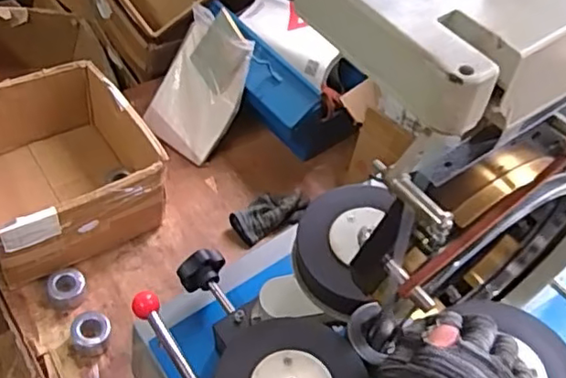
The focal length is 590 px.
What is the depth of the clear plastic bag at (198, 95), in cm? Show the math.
Endpoints: (231, 15), (171, 147)
Actual span ≈ 29.7 cm
Span in pixels = √((231 - 171)² + (147 - 15)²) = 145 px
Depth = focal length × actual span / span in pixels = 590 × 29.7 / 145 = 120.8 cm
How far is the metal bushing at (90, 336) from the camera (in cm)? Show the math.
Endpoints: (90, 311), (90, 357)
Actual span ≈ 7.4 cm
Span in pixels = 357 - 311 = 46 px
Depth = focal length × actual span / span in pixels = 590 × 7.4 / 46 = 94.9 cm
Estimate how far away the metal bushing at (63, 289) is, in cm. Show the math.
Endpoints: (65, 269), (65, 310)
Actual span ≈ 7.0 cm
Span in pixels = 310 - 269 = 41 px
Depth = focal length × actual span / span in pixels = 590 × 7.0 / 41 = 100.7 cm
